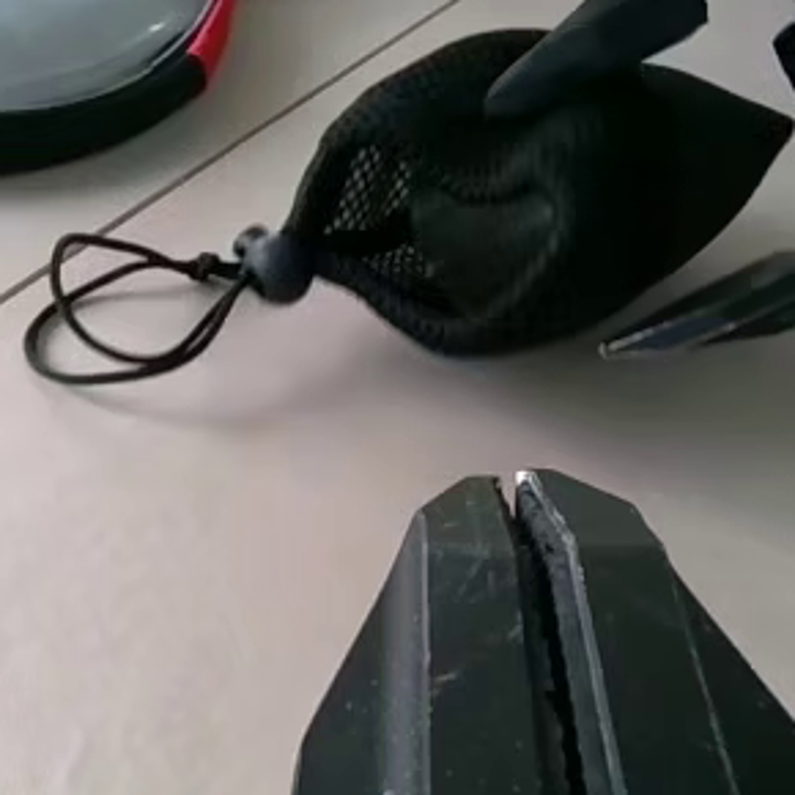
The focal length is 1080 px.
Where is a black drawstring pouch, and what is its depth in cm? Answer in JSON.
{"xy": [494, 237], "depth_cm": 22.9}
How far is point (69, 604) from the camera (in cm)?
19.2
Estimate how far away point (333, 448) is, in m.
0.23
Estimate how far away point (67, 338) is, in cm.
24.0
